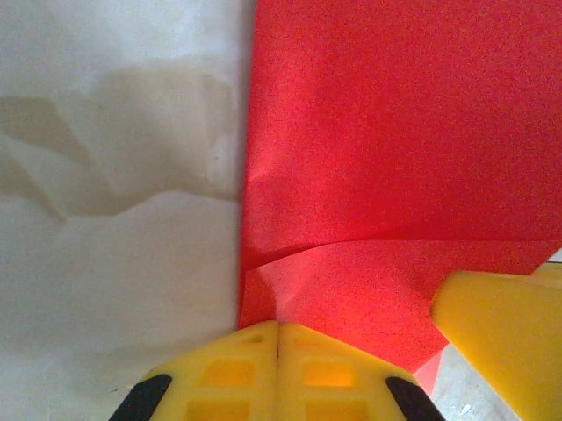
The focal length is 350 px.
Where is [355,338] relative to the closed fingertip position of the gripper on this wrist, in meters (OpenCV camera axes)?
(0.025, 0.006, 0.016)

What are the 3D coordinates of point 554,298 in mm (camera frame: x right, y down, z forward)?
(58, 18, 72)

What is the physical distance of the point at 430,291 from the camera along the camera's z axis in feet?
0.390

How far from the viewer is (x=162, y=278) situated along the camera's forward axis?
0.238 feet

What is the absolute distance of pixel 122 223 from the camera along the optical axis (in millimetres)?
65

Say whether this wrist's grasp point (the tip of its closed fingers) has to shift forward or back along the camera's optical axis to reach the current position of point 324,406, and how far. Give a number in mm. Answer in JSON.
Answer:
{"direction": "back", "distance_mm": 35}

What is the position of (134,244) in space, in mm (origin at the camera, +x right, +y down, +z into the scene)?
(-27, 6, 67)

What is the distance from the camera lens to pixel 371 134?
0.288ft

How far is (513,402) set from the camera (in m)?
0.074

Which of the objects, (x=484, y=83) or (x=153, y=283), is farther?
(x=484, y=83)

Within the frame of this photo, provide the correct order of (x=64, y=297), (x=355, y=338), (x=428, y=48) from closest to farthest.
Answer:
(x=64, y=297) < (x=428, y=48) < (x=355, y=338)

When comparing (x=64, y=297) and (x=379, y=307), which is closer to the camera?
(x=64, y=297)

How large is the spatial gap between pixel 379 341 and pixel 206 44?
10.4cm

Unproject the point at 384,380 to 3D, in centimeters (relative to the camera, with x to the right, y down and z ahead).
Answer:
(2.0, 3.0, 6.3)

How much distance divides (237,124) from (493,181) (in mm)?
98

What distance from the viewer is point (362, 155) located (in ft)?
0.291

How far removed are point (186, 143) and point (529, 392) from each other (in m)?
0.087

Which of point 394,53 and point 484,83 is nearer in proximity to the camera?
point 394,53

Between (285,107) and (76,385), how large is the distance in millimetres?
72

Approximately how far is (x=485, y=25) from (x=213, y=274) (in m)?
0.100

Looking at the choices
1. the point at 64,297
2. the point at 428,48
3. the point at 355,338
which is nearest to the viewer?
the point at 64,297

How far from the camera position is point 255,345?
0.252ft

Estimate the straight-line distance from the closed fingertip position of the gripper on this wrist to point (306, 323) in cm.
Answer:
0.9

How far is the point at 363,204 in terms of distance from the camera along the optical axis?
9.4cm

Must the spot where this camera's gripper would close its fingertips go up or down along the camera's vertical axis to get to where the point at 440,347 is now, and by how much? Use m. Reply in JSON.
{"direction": "down", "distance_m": 0.018}

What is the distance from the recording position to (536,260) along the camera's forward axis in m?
0.116
